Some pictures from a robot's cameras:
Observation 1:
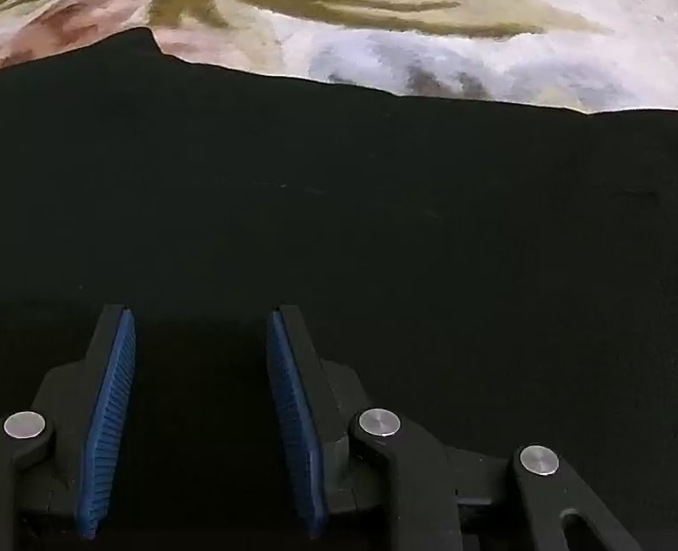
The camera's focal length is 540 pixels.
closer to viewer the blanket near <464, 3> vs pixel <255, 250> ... pixel <255, 250>
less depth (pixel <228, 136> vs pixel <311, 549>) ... pixel <311, 549>
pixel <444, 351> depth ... 132 millimetres
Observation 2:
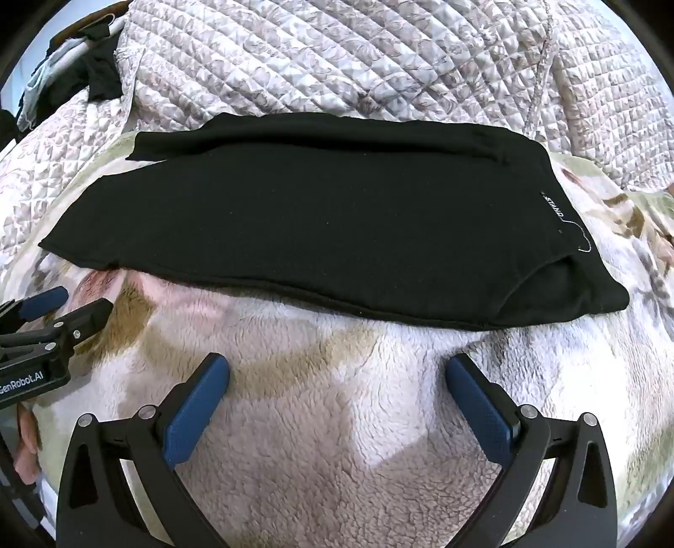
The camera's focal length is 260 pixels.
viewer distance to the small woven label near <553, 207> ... 163 millimetres
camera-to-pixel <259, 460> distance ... 76 millimetres
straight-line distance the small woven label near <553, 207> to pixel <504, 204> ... 64 millimetres
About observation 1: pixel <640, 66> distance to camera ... 219 millimetres
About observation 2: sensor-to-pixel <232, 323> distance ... 117 millimetres
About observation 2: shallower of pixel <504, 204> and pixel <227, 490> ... pixel <227, 490>
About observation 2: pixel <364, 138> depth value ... 226 millimetres
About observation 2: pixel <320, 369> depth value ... 101 millimetres
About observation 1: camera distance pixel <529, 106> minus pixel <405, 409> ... 58 millimetres
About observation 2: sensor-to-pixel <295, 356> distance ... 105 millimetres
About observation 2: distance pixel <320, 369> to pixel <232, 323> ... 49 millimetres
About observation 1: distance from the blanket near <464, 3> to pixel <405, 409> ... 214 millimetres
